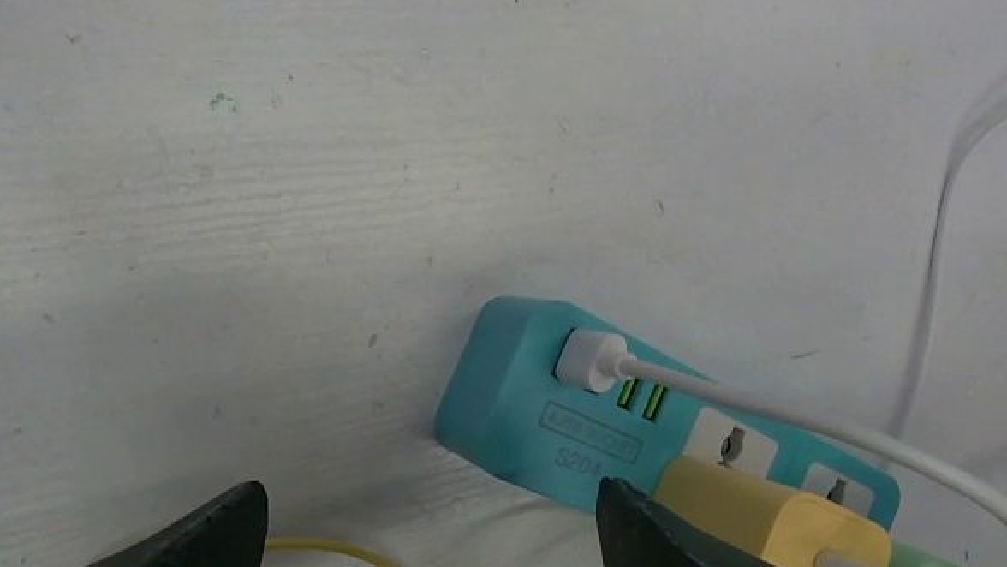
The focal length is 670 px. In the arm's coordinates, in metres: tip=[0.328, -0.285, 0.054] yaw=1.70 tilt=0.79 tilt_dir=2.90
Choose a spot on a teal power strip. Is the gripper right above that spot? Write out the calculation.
Teal power strip: at (511, 410)
Spot straight below the gripper: (385, 450)
Gap right in the image ≈ 0.024 m
Gap up in the image ≈ 0.015 m
Image right, in the arm's axes = (cos(yaw), sin(yaw)) = (cos(1.70), sin(1.70)) = (-0.129, 0.992)
Image up, in the arm's axes = (-sin(yaw), cos(yaw)) = (-0.992, -0.129)
Move = gap right · image right + gap up · image up = 0.024 · (-0.129, 0.992) + 0.015 · (-0.992, -0.129) = (-0.018, 0.022) m
New position = tip + move = (0.328, -0.285) + (-0.018, 0.022) = (0.310, -0.263) m
Length of the move = √((-0.018)² + 0.022²) = 0.028 m
Lined up (within 0.02 m)? 0.028 ≥ 0.02, so no
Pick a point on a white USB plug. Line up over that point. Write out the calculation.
White USB plug: at (591, 358)
Spot straight below the gripper: (385, 450)
Gap right in the image ≈ 0.037 m
Gap up in the image ≈ 0.028 m
Image right, in the arm's axes = (cos(yaw), sin(yaw)) = (cos(1.70), sin(1.70)) = (-0.129, 0.992)
Image up, in the arm's axes = (-sin(yaw), cos(yaw)) = (-0.992, -0.129)
Move = gap right · image right + gap up · image up = 0.037 · (-0.129, 0.992) + 0.028 · (-0.992, -0.129) = (-0.033, 0.033) m
New position = tip + move = (0.328, -0.285) + (-0.033, 0.033) = (0.295, -0.252) m
Length of the move = √((-0.033)² + 0.033²) = 0.047 m
Lined up already (within 0.02 m)? 0.047 ≥ 0.02, so no
